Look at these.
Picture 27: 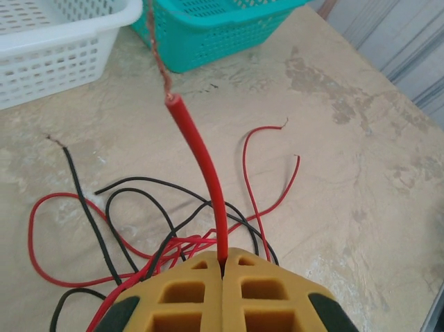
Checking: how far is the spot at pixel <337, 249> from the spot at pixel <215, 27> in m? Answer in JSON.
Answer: {"result_m": 0.275}
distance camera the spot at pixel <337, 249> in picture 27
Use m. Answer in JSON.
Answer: {"result_m": 0.306}
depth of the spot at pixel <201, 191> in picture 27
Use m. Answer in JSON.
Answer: {"result_m": 0.291}
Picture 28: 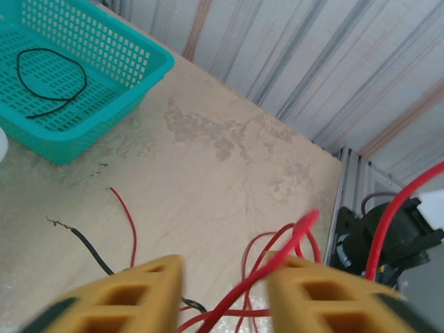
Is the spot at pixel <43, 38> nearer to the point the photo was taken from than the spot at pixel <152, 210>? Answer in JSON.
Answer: {"result": false}
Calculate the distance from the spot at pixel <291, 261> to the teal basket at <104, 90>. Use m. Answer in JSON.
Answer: {"result_m": 0.493}
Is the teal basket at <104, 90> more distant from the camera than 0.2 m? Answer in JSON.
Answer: {"result": true}
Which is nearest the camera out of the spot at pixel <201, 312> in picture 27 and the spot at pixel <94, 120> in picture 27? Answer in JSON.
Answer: {"result": "spot at pixel <201, 312> in picture 27"}
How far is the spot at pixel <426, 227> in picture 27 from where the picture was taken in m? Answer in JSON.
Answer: {"result_m": 0.366}
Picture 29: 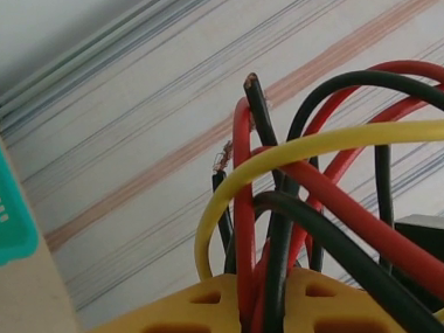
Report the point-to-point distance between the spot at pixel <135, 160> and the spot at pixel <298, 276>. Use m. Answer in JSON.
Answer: {"result_m": 0.706}
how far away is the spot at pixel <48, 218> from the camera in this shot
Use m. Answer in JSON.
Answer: {"result_m": 0.799}
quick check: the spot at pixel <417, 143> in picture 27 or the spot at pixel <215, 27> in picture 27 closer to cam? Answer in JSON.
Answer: {"result": "spot at pixel <215, 27> in picture 27"}
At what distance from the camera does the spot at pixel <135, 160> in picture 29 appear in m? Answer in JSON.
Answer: {"result_m": 0.776}
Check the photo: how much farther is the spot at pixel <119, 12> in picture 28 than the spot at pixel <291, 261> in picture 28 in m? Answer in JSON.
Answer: {"result_m": 0.651}
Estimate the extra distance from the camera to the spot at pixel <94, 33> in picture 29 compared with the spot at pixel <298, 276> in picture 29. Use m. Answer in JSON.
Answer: {"result_m": 0.728}
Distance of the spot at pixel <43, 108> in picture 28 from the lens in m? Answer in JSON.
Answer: {"result_m": 0.418}
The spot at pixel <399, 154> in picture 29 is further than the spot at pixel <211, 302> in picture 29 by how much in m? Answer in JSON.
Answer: {"result_m": 0.591}
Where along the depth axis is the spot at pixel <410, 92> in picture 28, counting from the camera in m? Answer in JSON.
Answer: {"result_m": 0.560}
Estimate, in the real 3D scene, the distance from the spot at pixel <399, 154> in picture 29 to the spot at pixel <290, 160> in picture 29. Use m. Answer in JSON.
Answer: {"result_m": 0.647}
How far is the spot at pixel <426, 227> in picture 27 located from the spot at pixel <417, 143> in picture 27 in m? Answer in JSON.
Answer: {"result_m": 0.160}
